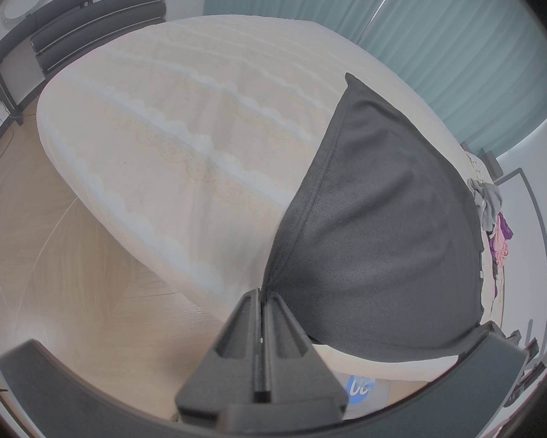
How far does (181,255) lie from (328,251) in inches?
4.07

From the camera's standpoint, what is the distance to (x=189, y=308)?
0.442 metres

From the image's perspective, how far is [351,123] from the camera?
0.179 m

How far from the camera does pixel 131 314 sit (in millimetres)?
357

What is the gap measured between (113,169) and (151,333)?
53.0 cm

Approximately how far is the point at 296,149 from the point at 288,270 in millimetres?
104

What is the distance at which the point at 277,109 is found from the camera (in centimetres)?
15.6

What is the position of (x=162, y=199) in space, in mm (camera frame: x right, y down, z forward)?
(-74, -12, 97)

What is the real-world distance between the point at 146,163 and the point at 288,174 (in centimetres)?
11.1

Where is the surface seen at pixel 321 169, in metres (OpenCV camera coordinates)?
(0.043, -0.044, 0.142)

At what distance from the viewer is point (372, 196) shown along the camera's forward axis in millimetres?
146

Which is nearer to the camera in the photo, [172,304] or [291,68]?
[291,68]

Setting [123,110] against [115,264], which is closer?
[123,110]

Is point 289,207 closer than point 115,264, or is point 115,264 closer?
point 289,207

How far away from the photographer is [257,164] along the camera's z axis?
126 mm

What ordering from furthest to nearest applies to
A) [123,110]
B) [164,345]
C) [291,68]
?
[164,345] > [291,68] > [123,110]

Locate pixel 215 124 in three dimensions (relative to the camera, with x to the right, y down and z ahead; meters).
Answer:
(-0.049, -0.080, 0.124)

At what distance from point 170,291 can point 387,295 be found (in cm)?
53.0

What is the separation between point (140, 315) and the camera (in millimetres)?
368

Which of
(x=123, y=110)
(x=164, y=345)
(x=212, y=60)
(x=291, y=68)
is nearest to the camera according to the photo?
(x=123, y=110)

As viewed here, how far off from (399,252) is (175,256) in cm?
19.3

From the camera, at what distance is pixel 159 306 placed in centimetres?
39.9

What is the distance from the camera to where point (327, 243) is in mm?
123
